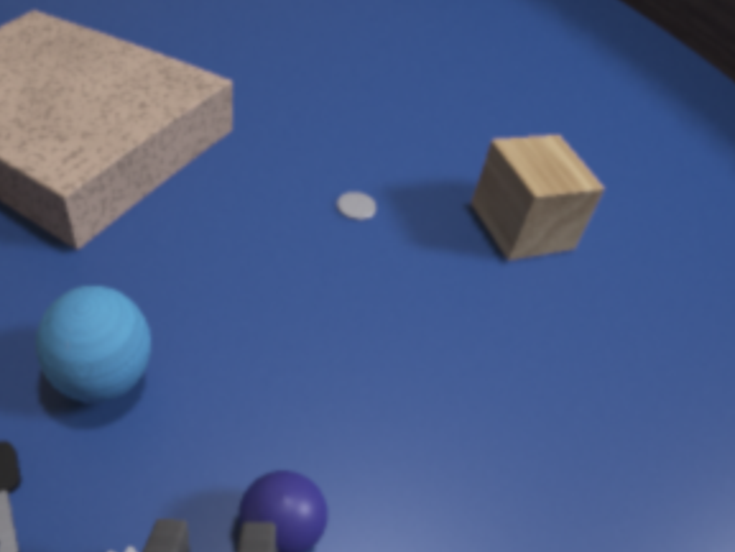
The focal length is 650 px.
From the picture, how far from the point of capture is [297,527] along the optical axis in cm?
18.4

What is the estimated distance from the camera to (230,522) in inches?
8.12

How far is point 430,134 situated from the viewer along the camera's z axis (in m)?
0.376

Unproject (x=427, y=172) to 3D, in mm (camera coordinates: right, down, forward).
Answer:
(33, -56, 350)

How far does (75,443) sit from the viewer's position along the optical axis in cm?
21.5

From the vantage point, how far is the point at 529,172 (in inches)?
11.56

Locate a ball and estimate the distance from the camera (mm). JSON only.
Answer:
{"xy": [287, 509], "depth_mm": 185}

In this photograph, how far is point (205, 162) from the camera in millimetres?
331

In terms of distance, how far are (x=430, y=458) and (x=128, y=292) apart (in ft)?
0.470

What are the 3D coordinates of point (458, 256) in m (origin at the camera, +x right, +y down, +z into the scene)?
(0.043, -0.009, 0.310)

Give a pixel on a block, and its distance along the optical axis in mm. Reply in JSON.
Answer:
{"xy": [534, 195], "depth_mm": 283}

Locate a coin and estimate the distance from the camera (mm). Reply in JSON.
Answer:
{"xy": [356, 205], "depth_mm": 320}

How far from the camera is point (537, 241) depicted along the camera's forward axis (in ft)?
1.014

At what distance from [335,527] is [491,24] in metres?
0.427

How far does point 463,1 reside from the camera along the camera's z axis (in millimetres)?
527
